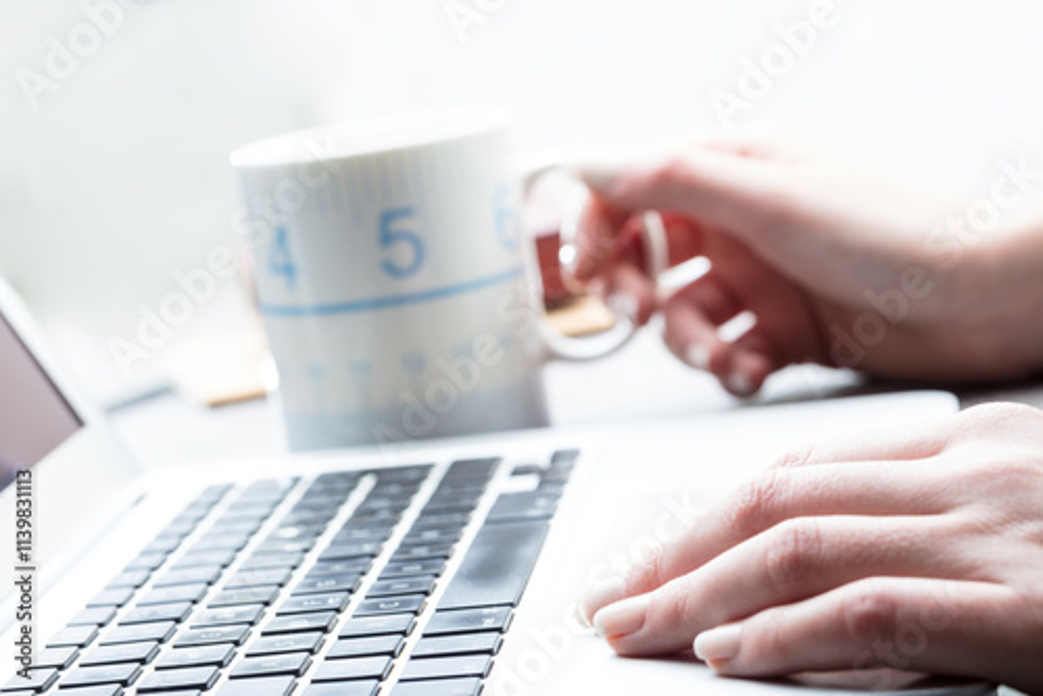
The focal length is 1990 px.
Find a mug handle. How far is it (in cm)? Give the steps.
Location: (568, 269)
Opposite edges: (560, 161), (601, 357)
Apparent size = sqrt((601 - 560)^2 + (357 - 161)^2) = 200 px
Actual size ≈ 5.9 cm
Depth = focal length * actual size / apparent size = 1990 * 5.9 / 200 = 58.7 cm
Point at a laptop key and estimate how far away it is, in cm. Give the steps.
Location: (497, 565)
Opposite edges: (439, 607), (545, 522)
Apparent size = sqrt((545 - 439)^2 + (607 - 522)^2) = 136 px
Actual size ≈ 3.0 cm
Depth = focal length * actual size / apparent size = 1990 * 3.0 / 136 = 43.9 cm
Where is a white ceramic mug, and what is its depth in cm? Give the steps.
Location: (399, 282)
Opposite edges: (320, 128), (474, 432)
Apparent size = sqrt((474 - 320)^2 + (432 - 128)^2) = 341 px
Actual size ≈ 9.2 cm
Depth = focal length * actual size / apparent size = 1990 * 9.2 / 341 = 53.7 cm
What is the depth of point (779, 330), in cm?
60.3
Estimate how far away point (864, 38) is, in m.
0.77
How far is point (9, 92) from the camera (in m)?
0.70
